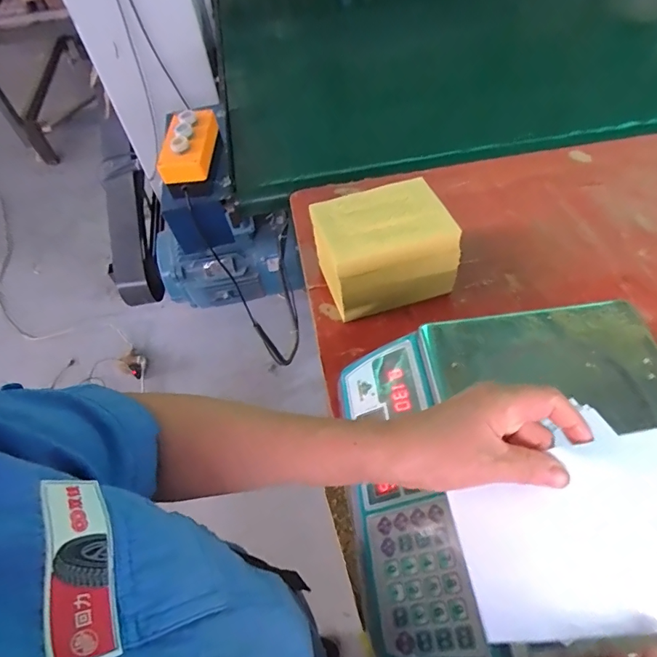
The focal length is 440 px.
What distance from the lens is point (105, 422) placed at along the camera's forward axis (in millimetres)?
315

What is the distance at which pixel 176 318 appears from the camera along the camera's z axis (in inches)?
60.85

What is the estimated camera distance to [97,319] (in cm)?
162.5

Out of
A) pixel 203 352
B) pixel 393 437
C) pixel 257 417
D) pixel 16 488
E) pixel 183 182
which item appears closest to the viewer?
pixel 16 488

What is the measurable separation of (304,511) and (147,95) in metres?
1.855

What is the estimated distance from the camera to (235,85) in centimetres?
103.4

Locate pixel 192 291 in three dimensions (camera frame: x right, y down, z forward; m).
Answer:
(-0.432, -0.119, 1.402)

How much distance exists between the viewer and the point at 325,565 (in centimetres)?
118.7

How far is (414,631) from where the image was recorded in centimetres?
35.9

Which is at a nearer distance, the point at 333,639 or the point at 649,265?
the point at 649,265

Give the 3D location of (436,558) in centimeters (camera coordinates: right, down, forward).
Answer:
(9.2, 19.6, 37.6)

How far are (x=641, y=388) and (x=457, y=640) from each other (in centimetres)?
27.5

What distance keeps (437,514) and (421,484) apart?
11.8 cm

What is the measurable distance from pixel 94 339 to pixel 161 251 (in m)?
0.463

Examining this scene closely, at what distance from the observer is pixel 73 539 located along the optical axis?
0.189 meters

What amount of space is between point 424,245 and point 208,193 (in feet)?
1.388

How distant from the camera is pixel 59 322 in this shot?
173.3 cm

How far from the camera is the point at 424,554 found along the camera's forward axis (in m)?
0.382

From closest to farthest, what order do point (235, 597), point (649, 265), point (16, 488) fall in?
1. point (16, 488)
2. point (235, 597)
3. point (649, 265)

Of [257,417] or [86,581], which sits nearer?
[86,581]

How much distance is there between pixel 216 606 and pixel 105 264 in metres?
1.702

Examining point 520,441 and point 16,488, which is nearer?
point 16,488

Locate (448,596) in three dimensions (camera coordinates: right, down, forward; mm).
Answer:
(97, 217, 358)
